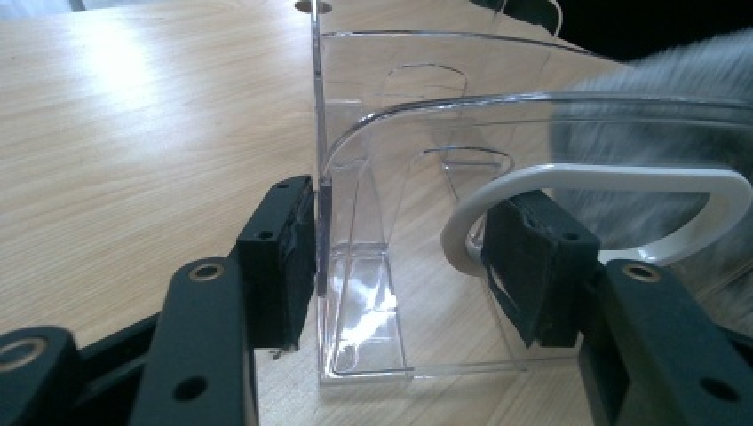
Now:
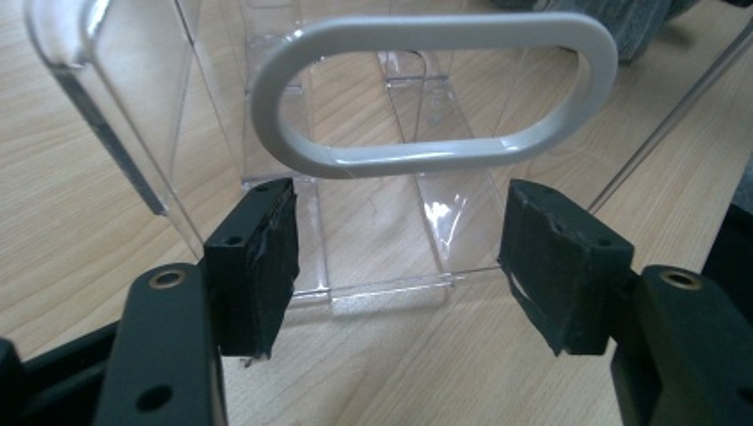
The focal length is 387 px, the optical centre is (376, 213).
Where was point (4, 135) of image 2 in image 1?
[94, 178]
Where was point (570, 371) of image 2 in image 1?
out of view
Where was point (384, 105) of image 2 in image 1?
[443, 183]
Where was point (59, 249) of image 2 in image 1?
[142, 296]
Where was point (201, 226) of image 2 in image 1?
hidden
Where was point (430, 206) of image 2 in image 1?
hidden
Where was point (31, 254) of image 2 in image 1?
[115, 298]
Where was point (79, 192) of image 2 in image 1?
[161, 240]
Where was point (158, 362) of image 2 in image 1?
on the gripper
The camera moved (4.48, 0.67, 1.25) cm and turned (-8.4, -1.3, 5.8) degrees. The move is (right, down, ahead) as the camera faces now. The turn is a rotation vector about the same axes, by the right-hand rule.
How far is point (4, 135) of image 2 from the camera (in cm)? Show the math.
Match in image 1: (94, 178)
Lens distortion: small
With the camera's turn undone = (94, 178) rotated by (8.4, 1.3, -5.8) degrees = (97, 149)
Shift in x = 97 - 4 = 93 px
Pixels from centre = 97 - 376 = -279 px
Depth = (focal length * move right - pixels from centre * move ahead) / shift = (387 * 4.48 - (-279) * 1.25) / 93 = (1733.76 - (-348.75)) / 93 = 2082.51 / 93 = 22.4 cm
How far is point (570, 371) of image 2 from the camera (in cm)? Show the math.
Match in image 1: out of view, so can't triangulate
Estimated depth ~ 16.7 cm
